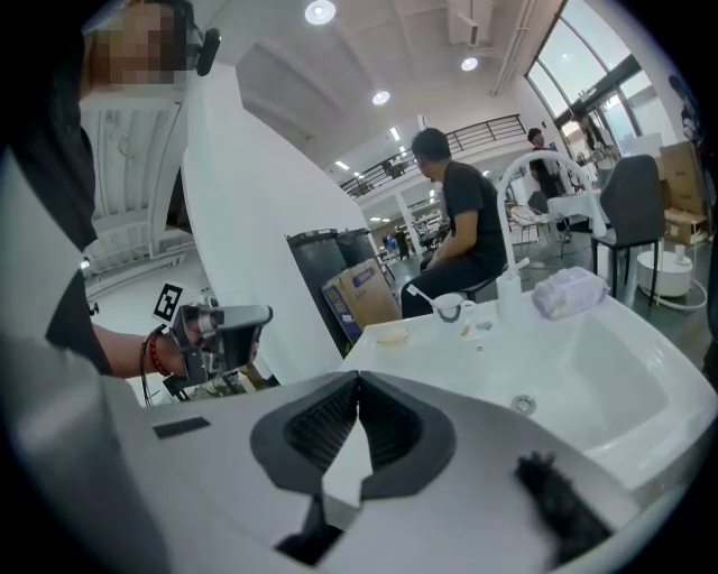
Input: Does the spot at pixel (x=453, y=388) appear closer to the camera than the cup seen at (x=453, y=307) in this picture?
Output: yes
